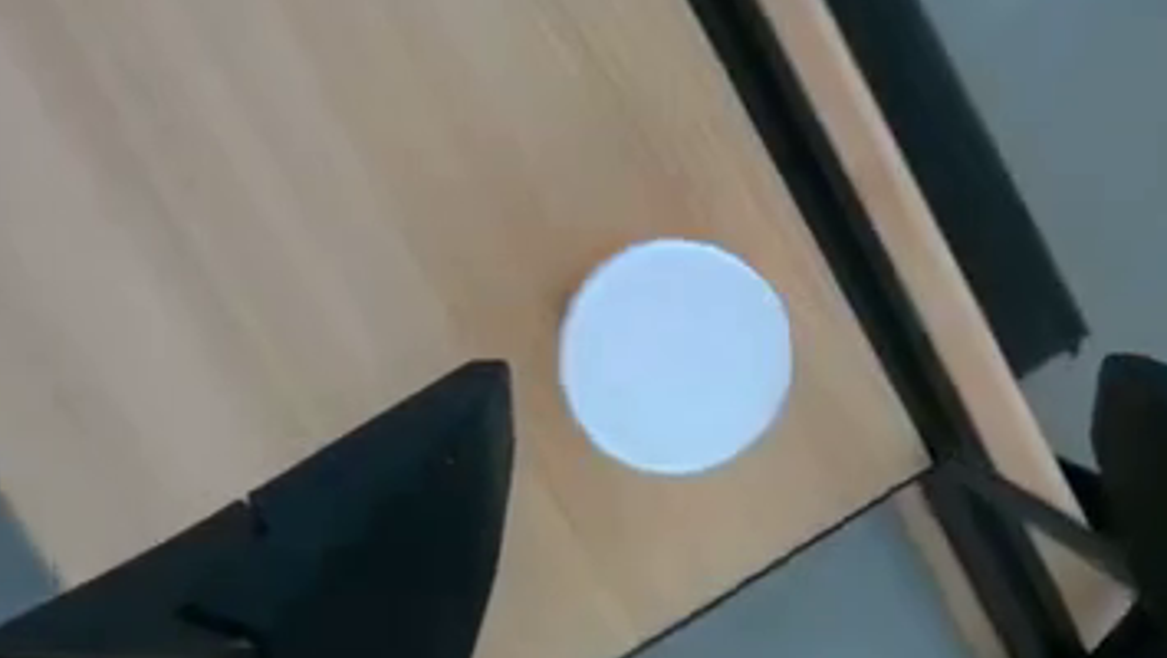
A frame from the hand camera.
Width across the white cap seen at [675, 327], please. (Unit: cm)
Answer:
I'd estimate 4.5 cm.
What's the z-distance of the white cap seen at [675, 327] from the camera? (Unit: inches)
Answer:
The depth is 8.2 in.
